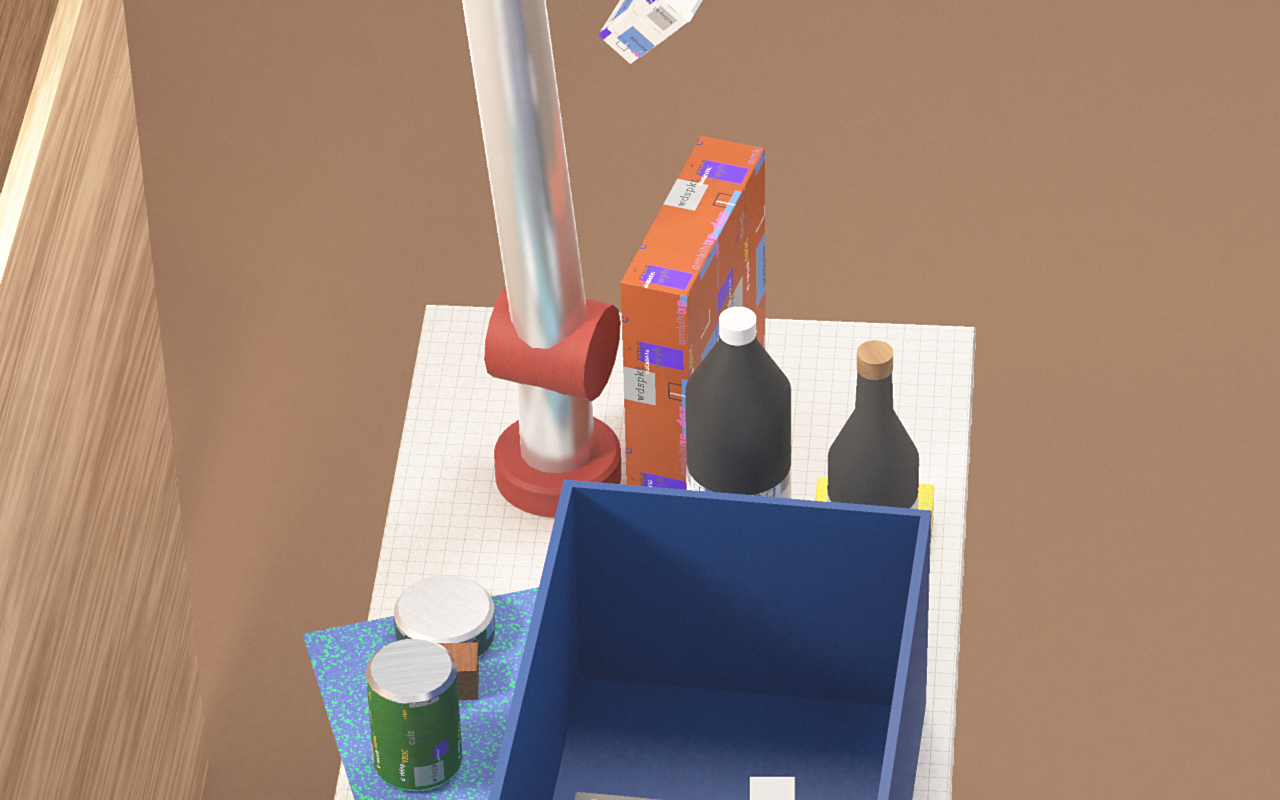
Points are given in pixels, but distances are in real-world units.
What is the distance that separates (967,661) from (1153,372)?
50.5 cm

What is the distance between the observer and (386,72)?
5739 millimetres

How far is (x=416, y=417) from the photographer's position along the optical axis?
169.74 inches

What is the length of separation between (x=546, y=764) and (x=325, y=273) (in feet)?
5.419

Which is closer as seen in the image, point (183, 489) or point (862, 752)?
point (862, 752)

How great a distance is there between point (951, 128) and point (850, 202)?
18.2 cm

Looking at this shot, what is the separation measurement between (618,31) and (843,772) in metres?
0.700

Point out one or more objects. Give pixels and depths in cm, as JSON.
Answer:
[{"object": "can", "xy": [446, 612], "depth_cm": 406.9}]

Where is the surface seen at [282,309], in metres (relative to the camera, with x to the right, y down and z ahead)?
(-0.402, -0.102, 5.412)

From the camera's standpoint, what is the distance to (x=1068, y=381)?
208.37 inches

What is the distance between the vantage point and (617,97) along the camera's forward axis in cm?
569.3

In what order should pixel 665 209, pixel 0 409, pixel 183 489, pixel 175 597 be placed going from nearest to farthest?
pixel 0 409, pixel 665 209, pixel 175 597, pixel 183 489

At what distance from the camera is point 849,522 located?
153.16 inches

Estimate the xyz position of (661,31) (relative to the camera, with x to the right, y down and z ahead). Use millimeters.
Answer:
(19, -320, 4183)

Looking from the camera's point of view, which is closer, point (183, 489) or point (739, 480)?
point (739, 480)

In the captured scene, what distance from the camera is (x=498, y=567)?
4.161 meters

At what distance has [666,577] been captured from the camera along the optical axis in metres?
3.961

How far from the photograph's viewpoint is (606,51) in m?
5.762
